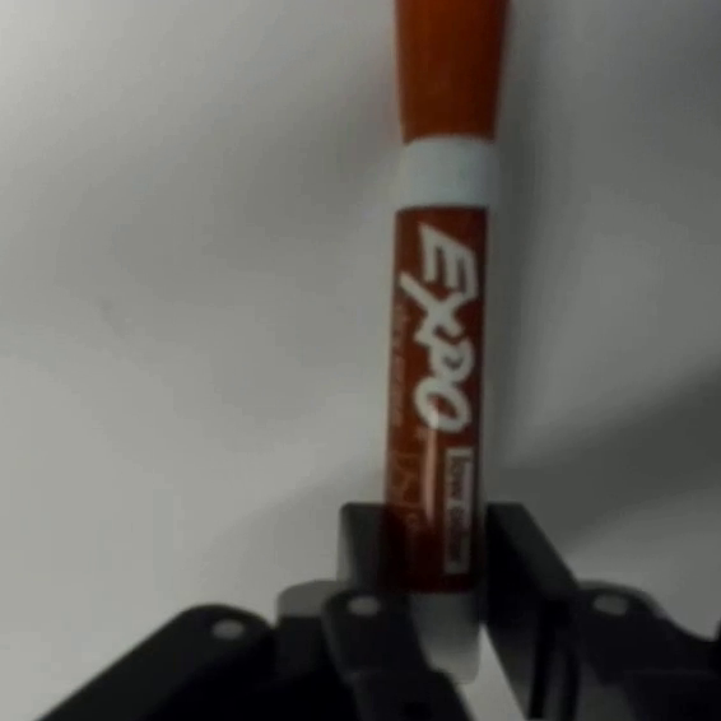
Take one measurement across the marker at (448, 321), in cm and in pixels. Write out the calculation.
Actual span ≈ 1.5 cm
Edge pixels: (391, 320), (483, 322)
Span in the image = √((483 - 391)² + (322 - 320)²) = 92 px
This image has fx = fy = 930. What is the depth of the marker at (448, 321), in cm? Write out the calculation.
Depth = focal length × actual span / span in the image = 930 × 1.5 / 92 = 15.2 cm
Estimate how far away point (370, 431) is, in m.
0.191
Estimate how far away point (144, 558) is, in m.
0.200
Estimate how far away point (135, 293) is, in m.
0.179
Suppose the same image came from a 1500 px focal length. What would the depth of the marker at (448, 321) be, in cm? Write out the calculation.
Depth = focal length × actual span / span in the image = 1500 × 1.5 / 92 = 24.5 cm
